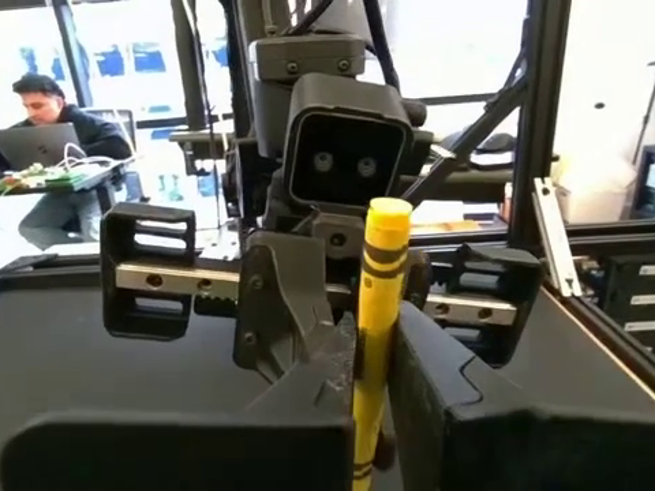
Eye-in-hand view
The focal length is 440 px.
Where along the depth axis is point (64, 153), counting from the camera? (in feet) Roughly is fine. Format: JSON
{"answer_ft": 6}
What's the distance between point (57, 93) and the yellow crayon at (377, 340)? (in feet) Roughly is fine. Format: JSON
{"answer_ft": 8}
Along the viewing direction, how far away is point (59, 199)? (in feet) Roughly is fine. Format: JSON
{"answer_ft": 7}
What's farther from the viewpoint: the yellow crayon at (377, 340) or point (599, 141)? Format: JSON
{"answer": "point (599, 141)"}
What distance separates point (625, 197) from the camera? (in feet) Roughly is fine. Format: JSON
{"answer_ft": 9}
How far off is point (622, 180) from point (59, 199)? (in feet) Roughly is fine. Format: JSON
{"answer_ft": 11}
